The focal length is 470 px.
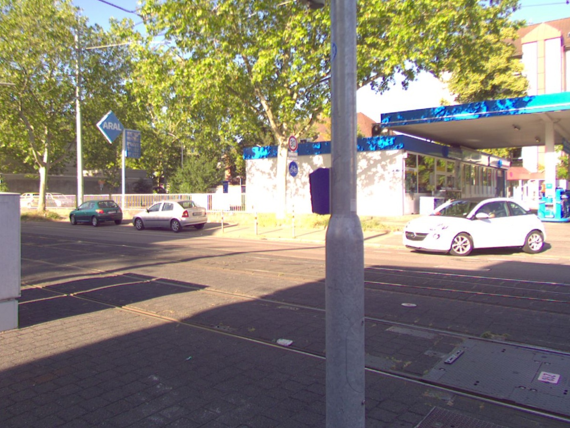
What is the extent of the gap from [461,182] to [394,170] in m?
10.4

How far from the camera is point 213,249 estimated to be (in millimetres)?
12398

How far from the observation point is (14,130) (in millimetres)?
31591

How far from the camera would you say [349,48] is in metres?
1.97

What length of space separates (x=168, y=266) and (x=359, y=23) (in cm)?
784

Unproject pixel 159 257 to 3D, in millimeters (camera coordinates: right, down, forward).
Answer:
(-2854, 968, 10449)

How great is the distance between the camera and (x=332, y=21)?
1813 mm

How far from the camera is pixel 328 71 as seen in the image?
187 cm

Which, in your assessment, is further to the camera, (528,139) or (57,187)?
(57,187)

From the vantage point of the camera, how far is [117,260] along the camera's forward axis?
387 inches

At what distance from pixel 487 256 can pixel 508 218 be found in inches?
46.2

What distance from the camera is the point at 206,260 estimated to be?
9800 mm

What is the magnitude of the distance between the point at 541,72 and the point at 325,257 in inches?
2028

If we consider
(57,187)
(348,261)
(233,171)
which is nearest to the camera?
(348,261)

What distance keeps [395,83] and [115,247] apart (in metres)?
14.6

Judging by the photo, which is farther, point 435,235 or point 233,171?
point 233,171

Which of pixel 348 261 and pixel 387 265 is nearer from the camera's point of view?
pixel 387 265

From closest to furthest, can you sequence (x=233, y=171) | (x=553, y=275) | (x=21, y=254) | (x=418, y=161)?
(x=21, y=254)
(x=553, y=275)
(x=418, y=161)
(x=233, y=171)

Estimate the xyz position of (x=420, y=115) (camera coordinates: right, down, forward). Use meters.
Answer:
(6.20, -4.48, 22.91)

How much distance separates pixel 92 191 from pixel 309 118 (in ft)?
122

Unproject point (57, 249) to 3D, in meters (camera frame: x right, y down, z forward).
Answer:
(-5.96, 0.93, 11.75)

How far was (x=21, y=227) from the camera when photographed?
4584mm

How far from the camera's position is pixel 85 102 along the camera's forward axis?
33085 mm
